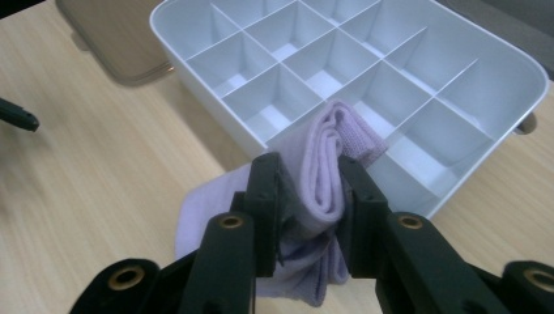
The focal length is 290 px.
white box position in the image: (x=196, y=81)
